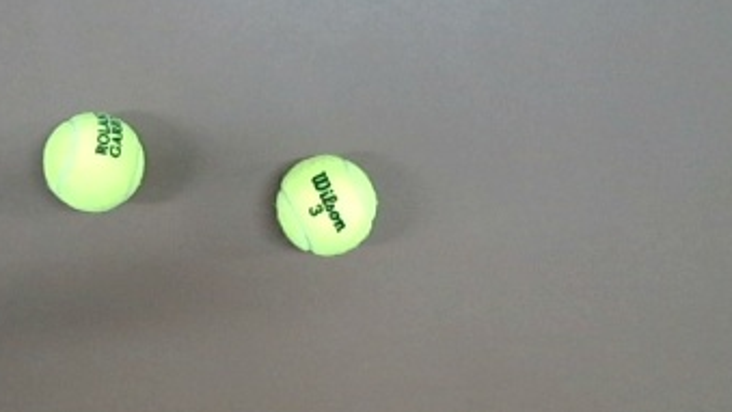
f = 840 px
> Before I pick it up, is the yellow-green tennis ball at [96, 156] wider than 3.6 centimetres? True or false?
true
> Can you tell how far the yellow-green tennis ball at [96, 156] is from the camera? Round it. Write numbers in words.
fifty-four centimetres
